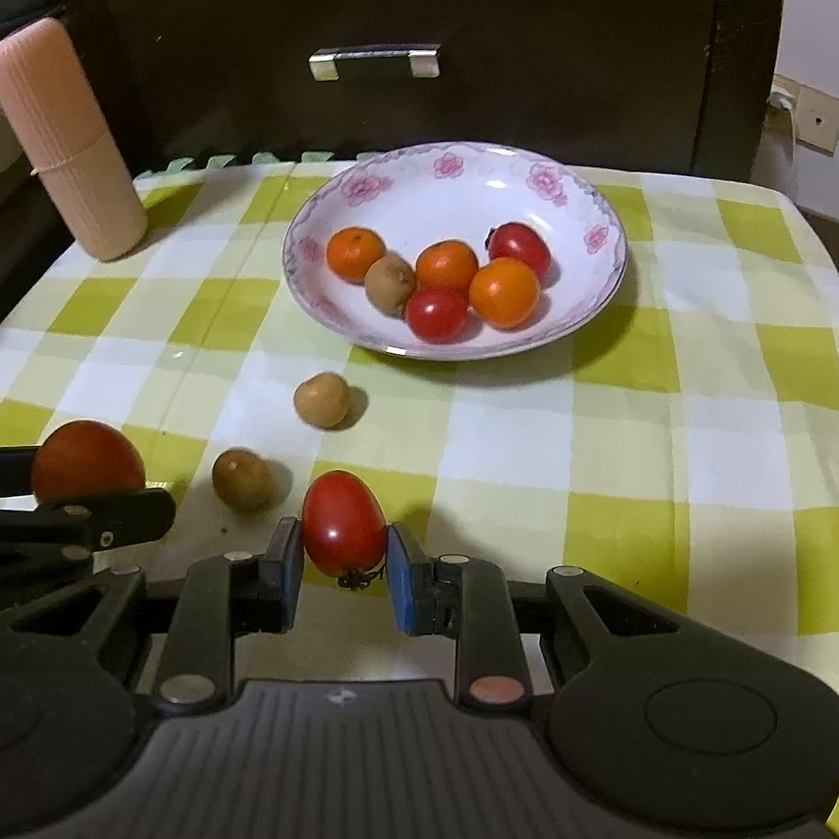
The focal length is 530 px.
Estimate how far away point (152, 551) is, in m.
0.222
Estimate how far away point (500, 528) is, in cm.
20.1
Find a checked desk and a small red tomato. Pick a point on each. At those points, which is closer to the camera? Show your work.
Checked desk: pixel (655, 428), depth ~ 20.7 cm
Small red tomato: pixel (344, 519), depth ~ 13.8 cm
Compare the depths: 13.8 < 20.7
Closer: small red tomato
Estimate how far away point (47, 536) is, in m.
0.102
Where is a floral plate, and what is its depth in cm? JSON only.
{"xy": [584, 202], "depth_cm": 26.1}
